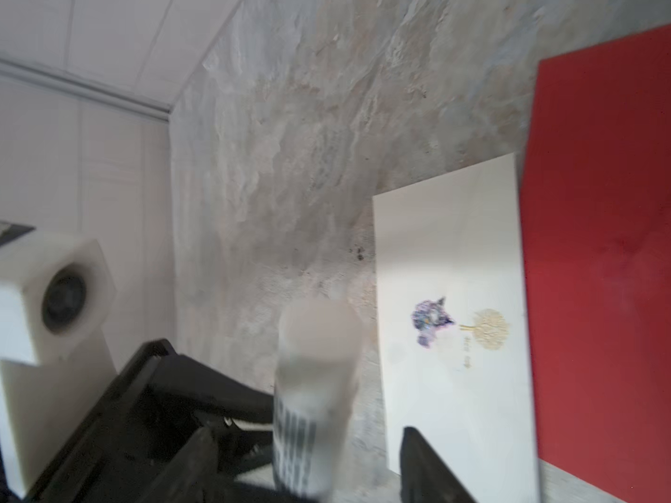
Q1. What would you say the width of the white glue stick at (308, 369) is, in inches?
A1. 0.8

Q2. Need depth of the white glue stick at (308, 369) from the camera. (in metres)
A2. 0.079

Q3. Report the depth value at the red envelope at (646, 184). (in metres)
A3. 0.157

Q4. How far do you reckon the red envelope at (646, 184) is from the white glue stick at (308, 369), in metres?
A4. 0.196

